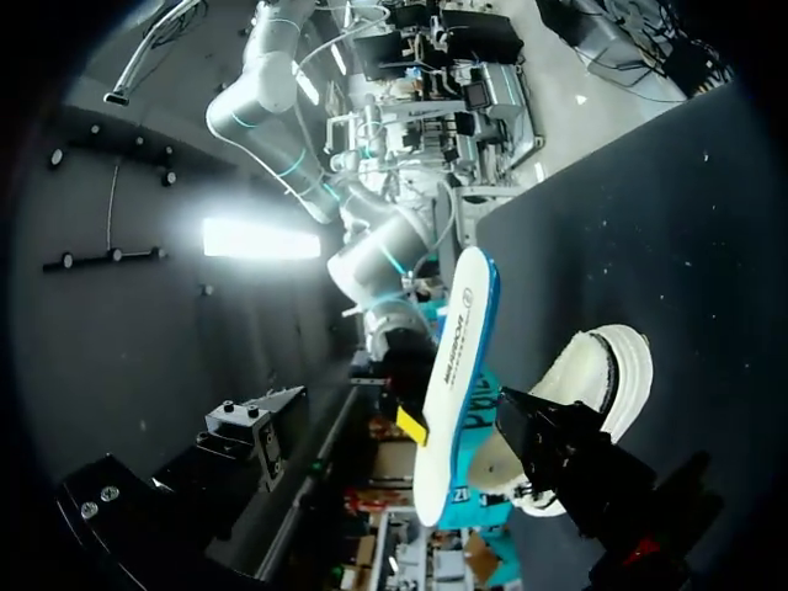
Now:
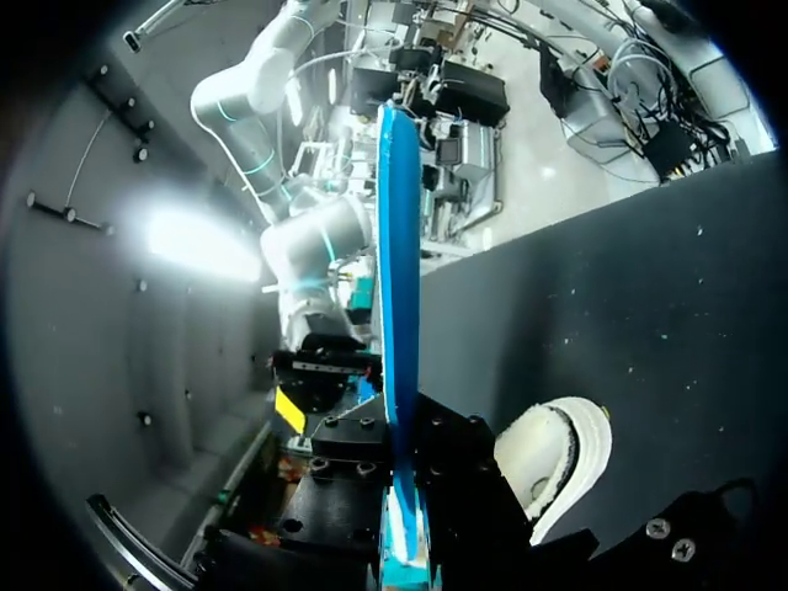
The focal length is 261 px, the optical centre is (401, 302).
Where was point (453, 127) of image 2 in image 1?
[474, 71]
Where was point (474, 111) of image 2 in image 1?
[489, 52]
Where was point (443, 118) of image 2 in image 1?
[462, 64]
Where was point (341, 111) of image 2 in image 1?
[357, 79]
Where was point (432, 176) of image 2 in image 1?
[468, 122]
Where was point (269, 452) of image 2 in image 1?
[358, 415]
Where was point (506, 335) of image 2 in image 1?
[555, 270]
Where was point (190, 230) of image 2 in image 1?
[242, 228]
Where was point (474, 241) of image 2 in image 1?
[526, 178]
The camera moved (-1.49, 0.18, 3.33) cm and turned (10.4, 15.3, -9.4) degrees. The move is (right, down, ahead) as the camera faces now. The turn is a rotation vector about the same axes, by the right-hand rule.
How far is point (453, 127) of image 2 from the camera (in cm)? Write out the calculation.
Same point in image 1: (474, 71)
Lens distortion: too large to triangulate
Depth by eye ≈ 170.4 cm
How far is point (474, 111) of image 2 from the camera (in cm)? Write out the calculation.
Same point in image 1: (489, 52)
Lens distortion: too large to triangulate
Depth by eye ≈ 157.3 cm
